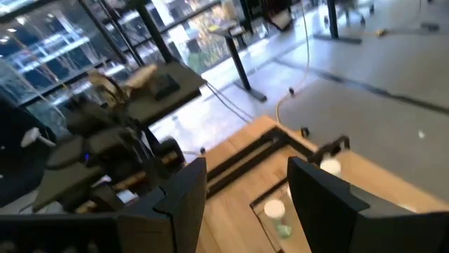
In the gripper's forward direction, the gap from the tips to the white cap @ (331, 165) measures 18.3 cm.
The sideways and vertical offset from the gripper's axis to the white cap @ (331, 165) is 13.3 cm right and 10.7 cm down.
